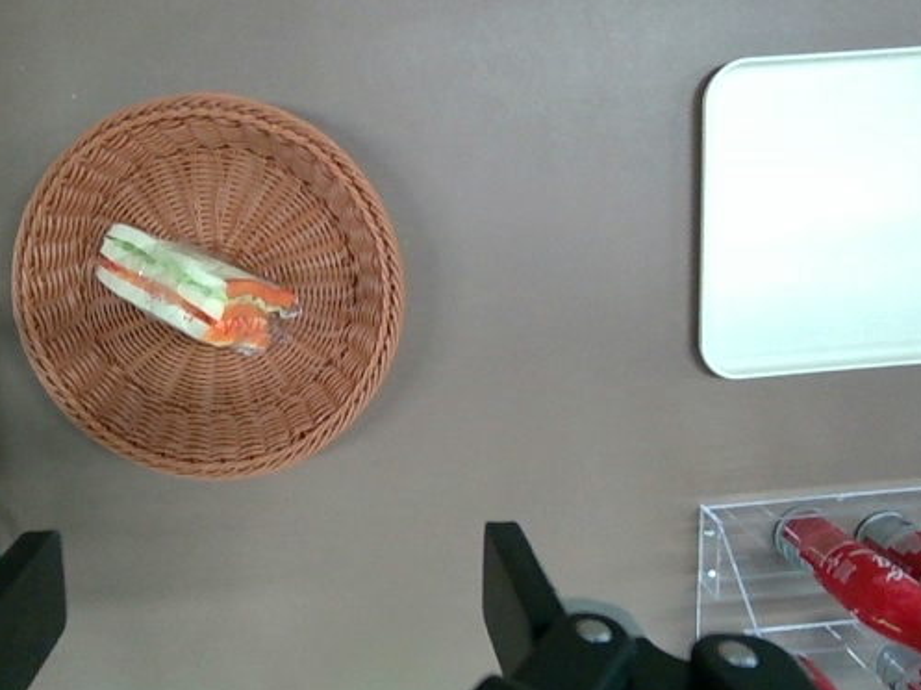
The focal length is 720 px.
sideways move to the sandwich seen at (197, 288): left 4.1 in
